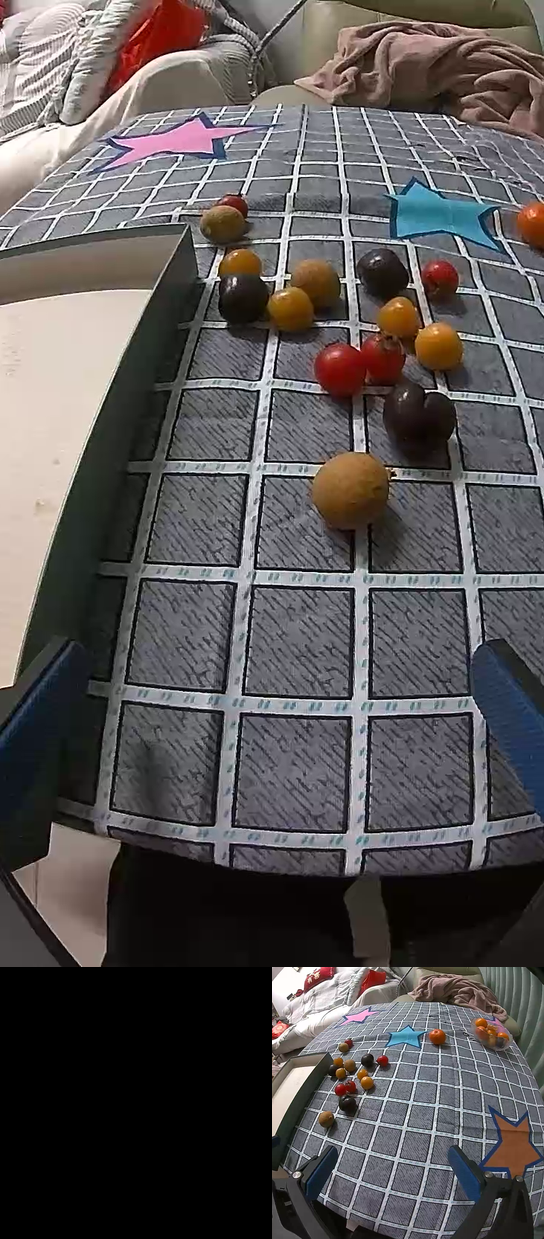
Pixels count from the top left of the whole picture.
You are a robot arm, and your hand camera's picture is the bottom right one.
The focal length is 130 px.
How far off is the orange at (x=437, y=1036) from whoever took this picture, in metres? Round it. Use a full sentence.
The distance from the camera to the orange at (x=437, y=1036) is 0.26 metres.
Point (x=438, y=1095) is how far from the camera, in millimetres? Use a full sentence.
The depth of point (x=438, y=1095) is 199 millimetres.
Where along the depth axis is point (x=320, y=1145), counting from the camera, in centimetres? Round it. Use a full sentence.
Along the camera's viewing axis, point (x=320, y=1145) is 16 centimetres out.
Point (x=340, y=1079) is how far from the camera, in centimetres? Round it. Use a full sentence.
Point (x=340, y=1079) has a depth from the camera of 24 centimetres.
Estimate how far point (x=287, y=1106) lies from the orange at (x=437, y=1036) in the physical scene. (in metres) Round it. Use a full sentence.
distance from the orange at (x=437, y=1036) to point (x=287, y=1106) is roughly 0.38 metres
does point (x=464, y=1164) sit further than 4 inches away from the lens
no
